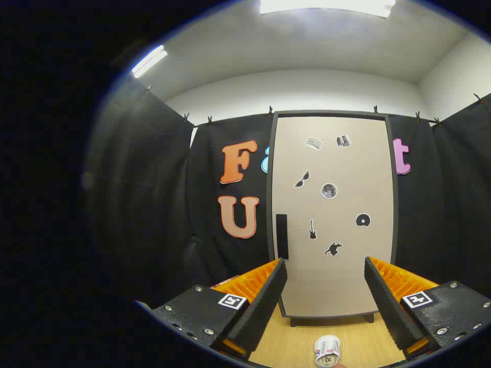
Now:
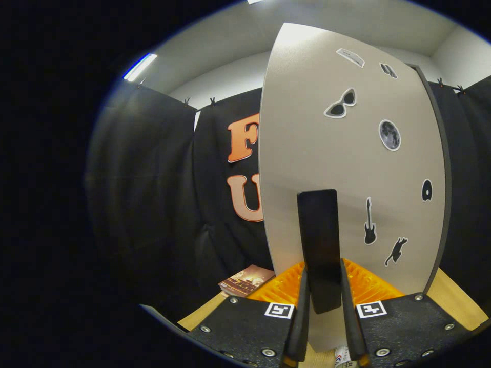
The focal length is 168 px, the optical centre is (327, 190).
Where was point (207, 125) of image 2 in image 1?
[202, 143]
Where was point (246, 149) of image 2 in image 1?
[238, 173]
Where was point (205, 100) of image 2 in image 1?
[202, 117]
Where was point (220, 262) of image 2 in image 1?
[206, 271]
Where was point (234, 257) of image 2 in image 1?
[219, 269]
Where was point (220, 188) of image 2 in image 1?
[210, 205]
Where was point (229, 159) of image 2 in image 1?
[222, 180]
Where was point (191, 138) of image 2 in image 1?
[187, 154]
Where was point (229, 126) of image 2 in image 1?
[224, 149]
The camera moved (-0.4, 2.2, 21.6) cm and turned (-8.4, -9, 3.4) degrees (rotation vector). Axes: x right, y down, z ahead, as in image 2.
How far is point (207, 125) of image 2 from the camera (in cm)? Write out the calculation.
In image 1: (202, 143)
Lens distortion: too large to triangulate
Depth ≈ 83.2 cm
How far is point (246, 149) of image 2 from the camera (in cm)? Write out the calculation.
In image 1: (238, 173)
Lens distortion: too large to triangulate
Depth ≈ 78.6 cm
